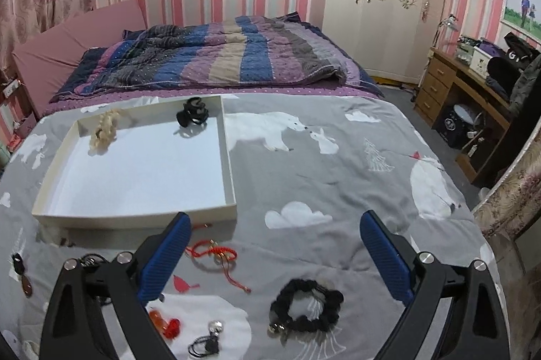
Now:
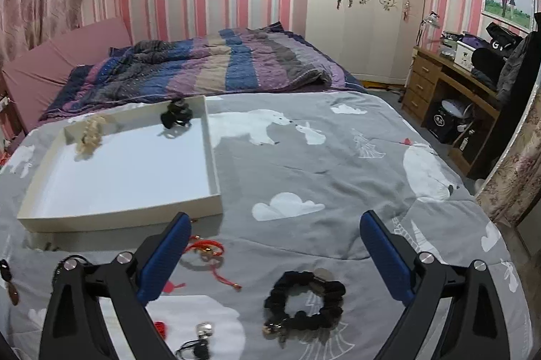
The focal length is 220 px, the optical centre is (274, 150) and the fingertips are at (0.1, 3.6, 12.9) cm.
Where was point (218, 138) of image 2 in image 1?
[234, 141]
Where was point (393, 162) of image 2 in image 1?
[400, 177]
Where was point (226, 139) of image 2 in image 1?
[241, 142]
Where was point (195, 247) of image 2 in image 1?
[210, 251]
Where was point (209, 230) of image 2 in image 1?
[223, 235]
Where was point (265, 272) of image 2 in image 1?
[273, 278]
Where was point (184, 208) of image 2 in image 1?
[201, 214]
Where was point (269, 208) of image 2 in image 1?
[281, 216]
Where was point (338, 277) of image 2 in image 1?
[338, 286]
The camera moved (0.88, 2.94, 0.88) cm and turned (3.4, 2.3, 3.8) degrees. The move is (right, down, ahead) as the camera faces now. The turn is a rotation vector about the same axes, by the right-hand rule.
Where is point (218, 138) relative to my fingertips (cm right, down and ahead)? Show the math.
In image 1: (234, 141)
Lens distortion: small
With the camera's turn undone = (234, 141) rotated by (-3.4, -2.3, -3.8) degrees = (225, 157)
Disparity in y = 157 − 138 = 19 px
Pixels from centre = 157 − 150 = 7 px
Depth = (focal length × move down − pixels from centre × move ahead) ÷ disparity = (220 × 2.94 − 7 × 0.88) ÷ 19 = (646.8 − 6.16) ÷ 19 = 640.64 ÷ 19 = 33.7 cm
Right of the camera = (x − centre x) × depth ÷ focal length = (218 − 274) × 33.7 ÷ 220 = -8.6 cm
Down from the camera = (y − centre y) × depth ÷ focal length = (138 − 150) × 33.7 ÷ 220 = -1.8 cm
From the fingertips = (right, down, depth) − fingertips = (-8.6, -1.8, 33.7) − (0.1, 3.6, 12.9) = (-8.7, -5.4, 20.8) cm
Between the fingers? no
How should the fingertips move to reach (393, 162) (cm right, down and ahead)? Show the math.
In image 1: (400, 177)
Lens distortion: large, but it has little effect on this depth
With the camera's turn undone = (400, 177) rotated by (-3.4, -2.3, -3.8) degrees = (391, 182)
Disparity in y = 182 − 162 = 20 px
Pixels from centre = 182 − 150 = 32 px
Depth = (focal length × move down − pixels from centre × move ahead) ÷ disparity = (220 × 2.94 − 32 × 0.88) ÷ 20 = (646.8 − 28.16) ÷ 20 = 618.64 ÷ 20 = 30.9 cm
Right of the camera ≈ 18.7 cm
Down from the camera ≈ 2.0 cm
From the fingertips = (right, down, depth) − fingertips = (18.7, 2.0, 30.9) − (0.1, 3.6, 12.9) = (18.6, -1.6, 18.0) cm
Between the fingers? no
